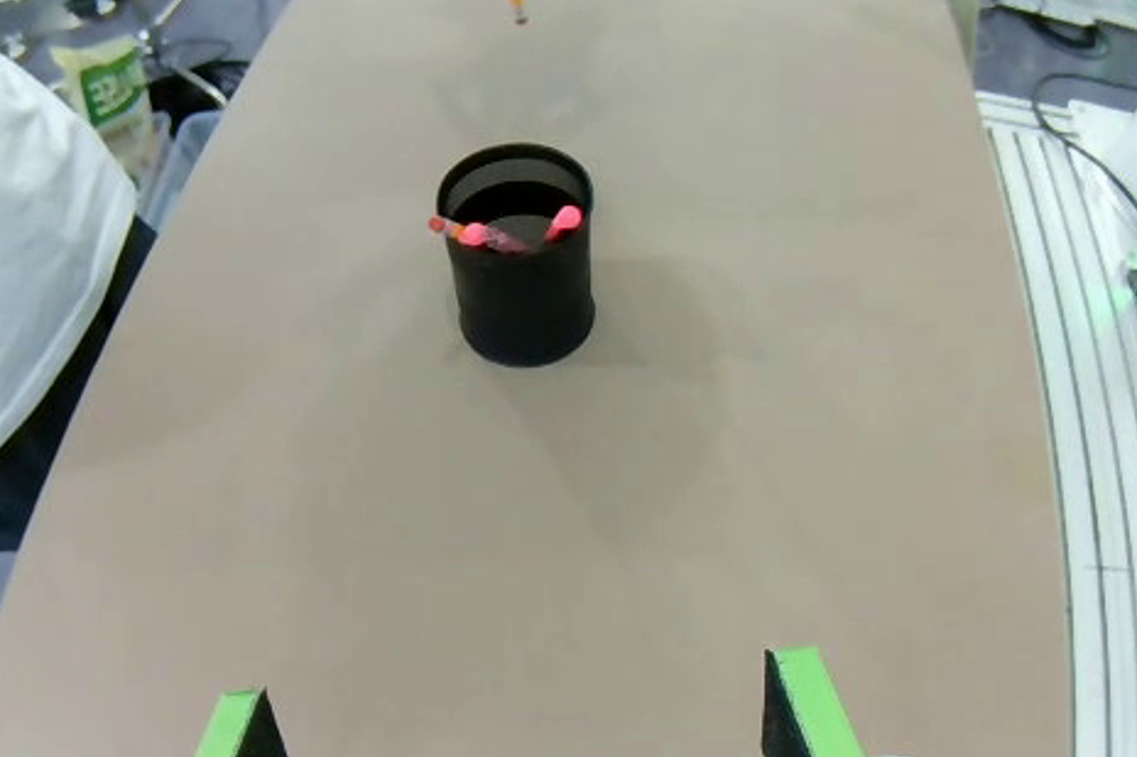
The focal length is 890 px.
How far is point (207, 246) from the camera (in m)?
0.592
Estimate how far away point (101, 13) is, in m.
2.394
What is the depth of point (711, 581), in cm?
44.7
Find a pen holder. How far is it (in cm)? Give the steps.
Location: (530, 309)
Endpoints: (513, 145), (518, 363)
Span in pixels = √((518 − 513)² + (363 − 145)²) = 218 px
Physical span ≈ 12.4 cm
Distance from the camera = focal length × physical span ÷ span in pixels = 890 × 12.4 ÷ 218 = 50.6 cm
